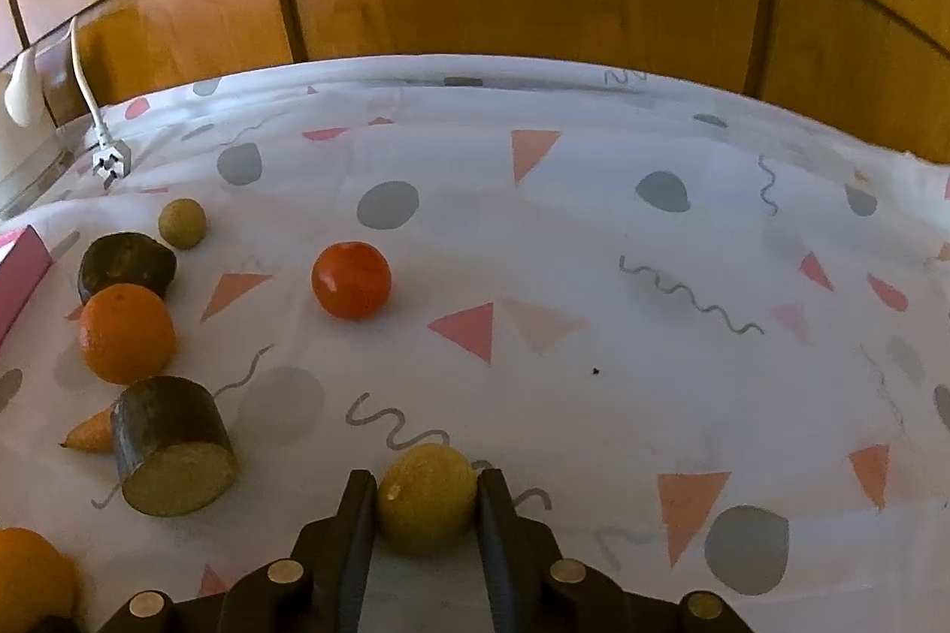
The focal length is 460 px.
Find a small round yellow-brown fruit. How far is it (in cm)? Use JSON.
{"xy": [428, 492], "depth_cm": 10.7}
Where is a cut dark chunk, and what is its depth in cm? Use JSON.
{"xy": [177, 461], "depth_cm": 10.8}
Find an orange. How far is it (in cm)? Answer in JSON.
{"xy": [127, 336], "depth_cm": 14.1}
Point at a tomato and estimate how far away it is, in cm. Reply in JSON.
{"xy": [352, 281], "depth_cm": 15.9}
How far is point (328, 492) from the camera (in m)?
0.128
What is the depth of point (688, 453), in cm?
12.5
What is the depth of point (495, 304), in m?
0.170
